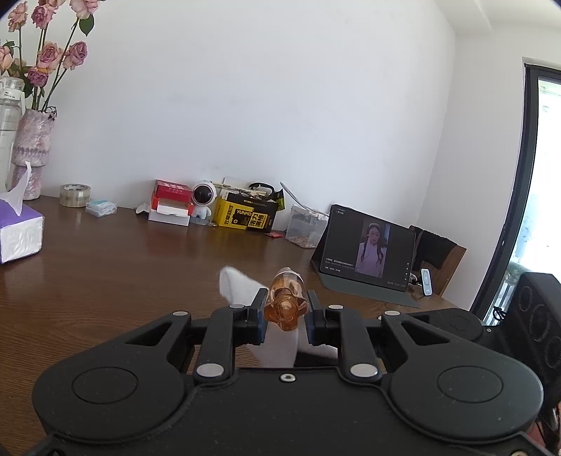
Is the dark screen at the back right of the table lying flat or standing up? standing up, leaning back
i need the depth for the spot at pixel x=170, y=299 34.7 cm.
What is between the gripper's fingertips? A small, shiny amber-brown object is between the fingertips.
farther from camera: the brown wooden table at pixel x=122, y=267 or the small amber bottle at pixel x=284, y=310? The brown wooden table.
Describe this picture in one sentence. A black two-fingered gripper is in front of a brown wooden table with pink flowers in a vase, a tissue box, a yellow and black box, a red and white item and a dark screen on it, against a plain white wall.
